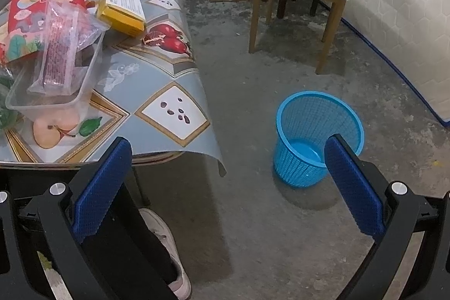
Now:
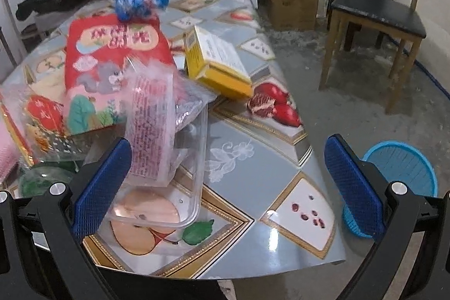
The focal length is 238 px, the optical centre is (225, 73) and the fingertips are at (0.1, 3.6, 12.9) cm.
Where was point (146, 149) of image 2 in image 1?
[56, 63]
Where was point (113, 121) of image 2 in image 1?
[37, 48]
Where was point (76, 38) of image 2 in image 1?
out of view
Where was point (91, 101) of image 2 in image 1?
[24, 37]
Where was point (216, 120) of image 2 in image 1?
[117, 52]
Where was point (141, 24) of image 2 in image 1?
out of view
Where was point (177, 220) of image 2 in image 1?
[76, 120]
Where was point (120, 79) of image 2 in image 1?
[45, 21]
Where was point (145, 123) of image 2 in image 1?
[56, 43]
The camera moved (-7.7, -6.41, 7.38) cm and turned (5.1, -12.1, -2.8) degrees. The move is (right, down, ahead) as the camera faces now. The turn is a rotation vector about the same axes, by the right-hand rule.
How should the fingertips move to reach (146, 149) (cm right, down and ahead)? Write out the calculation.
In image 1: (56, 63)
Lens distortion: too large to triangulate
Depth ≈ 18.8 cm
Right of the camera ≈ -6.7 cm
Down from the camera ≈ 6.5 cm
Offset = (right, down, depth) - fingertips = (-6.7, 6.5, 18.8) - (0.1, 3.6, 12.9) = (-6.8, 2.9, 5.9) cm
Between the fingers? no
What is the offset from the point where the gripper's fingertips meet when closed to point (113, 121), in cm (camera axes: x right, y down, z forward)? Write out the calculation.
In image 1: (37, 48)
Lens distortion: too large to triangulate
Depth ≈ 20.1 cm
Right of the camera ≈ -10.4 cm
Down from the camera ≈ 4.4 cm
Offset = (right, down, depth) - fingertips = (-10.4, 4.4, 20.1) - (0.1, 3.6, 12.9) = (-10.5, 0.8, 7.2) cm
Between the fingers? no
